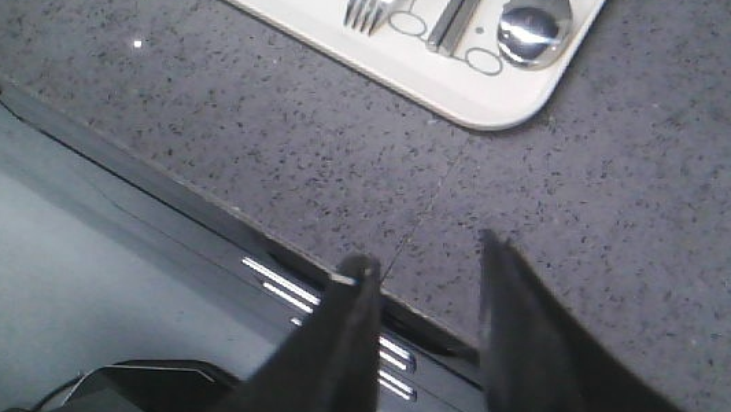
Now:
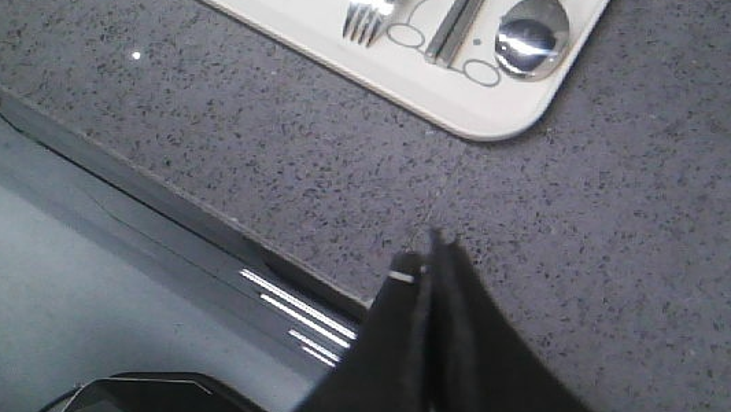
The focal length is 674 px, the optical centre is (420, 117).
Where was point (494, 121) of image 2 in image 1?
[496, 110]
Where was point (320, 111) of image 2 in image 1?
[321, 100]
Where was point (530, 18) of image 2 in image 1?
[532, 6]
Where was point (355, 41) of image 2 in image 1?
[357, 30]
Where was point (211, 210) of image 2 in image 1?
[213, 199]
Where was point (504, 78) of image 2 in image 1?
[506, 67]
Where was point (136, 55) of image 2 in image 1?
[137, 43]
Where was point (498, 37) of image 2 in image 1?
[500, 26]
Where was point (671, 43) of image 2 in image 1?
[674, 31]
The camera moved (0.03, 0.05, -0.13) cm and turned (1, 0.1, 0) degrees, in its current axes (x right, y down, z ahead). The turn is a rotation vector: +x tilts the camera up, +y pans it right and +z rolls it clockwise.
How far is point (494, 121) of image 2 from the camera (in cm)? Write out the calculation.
Match in image 1: (496, 110)
Lens distortion: small
Corrected for the turn = (496, 110) rotated by (-1, -0.1, 0) degrees = (495, 122)
Parallax in x = 495 - 494 = 1 px, too small to triangulate
Estimated depth ≈ 33.8 cm
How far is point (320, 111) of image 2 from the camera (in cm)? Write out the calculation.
Match in image 1: (321, 100)
Lens distortion: small
Corrected for the turn = (321, 100) rotated by (-1, -0.1, 0) degrees = (320, 112)
Parallax in y = 112 - 111 = 1 px, too small to triangulate
Estimated depth ≈ 34.2 cm
